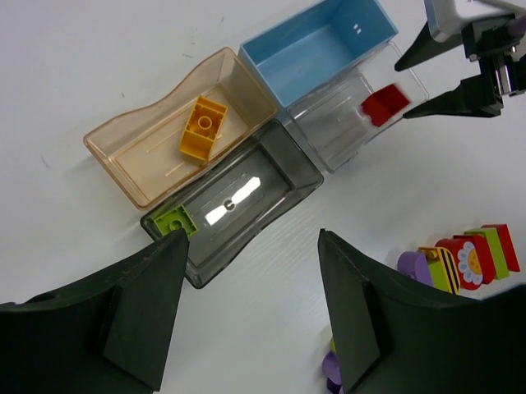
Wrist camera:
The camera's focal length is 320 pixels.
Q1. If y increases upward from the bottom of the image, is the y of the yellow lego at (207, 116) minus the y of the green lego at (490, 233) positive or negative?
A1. positive

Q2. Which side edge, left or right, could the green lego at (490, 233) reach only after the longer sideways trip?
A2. left

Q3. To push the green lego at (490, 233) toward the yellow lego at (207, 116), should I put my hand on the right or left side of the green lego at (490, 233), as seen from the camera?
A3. right

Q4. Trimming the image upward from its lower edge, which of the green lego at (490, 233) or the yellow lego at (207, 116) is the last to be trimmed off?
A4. the yellow lego

